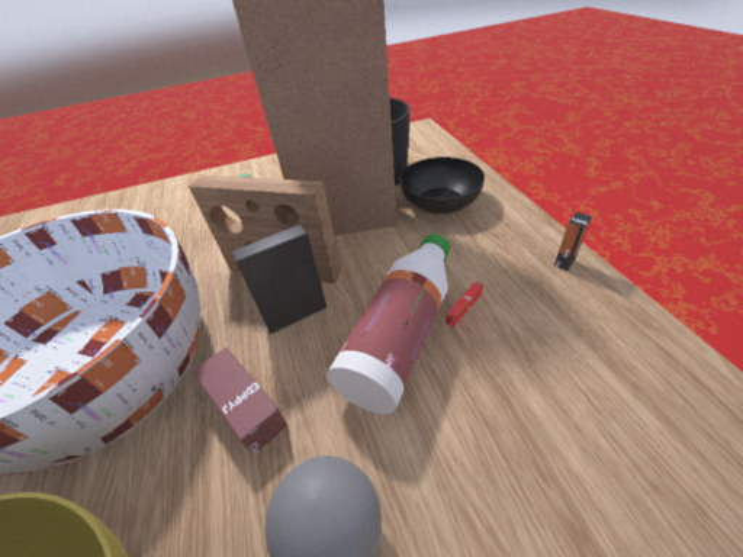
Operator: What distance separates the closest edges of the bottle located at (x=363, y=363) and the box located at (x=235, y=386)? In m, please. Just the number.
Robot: 0.042
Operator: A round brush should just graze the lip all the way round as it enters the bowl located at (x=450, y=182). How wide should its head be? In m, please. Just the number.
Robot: 0.102
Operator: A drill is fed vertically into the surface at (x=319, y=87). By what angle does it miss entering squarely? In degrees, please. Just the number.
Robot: 90
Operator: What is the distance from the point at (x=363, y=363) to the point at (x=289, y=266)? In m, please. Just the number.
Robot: 0.114
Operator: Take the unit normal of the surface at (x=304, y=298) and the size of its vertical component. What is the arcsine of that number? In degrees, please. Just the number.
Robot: 0
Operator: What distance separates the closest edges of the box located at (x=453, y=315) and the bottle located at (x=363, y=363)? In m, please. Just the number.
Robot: 0.008
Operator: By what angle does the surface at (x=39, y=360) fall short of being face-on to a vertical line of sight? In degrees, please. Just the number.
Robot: 0
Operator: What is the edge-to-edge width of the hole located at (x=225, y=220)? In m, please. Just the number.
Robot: 0.035
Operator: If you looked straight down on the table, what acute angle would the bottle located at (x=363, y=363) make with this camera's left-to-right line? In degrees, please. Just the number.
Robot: 65
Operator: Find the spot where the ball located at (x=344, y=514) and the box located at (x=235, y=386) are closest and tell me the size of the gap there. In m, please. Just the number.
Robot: 0.047
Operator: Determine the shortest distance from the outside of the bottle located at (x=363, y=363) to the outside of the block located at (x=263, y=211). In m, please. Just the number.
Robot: 0.064
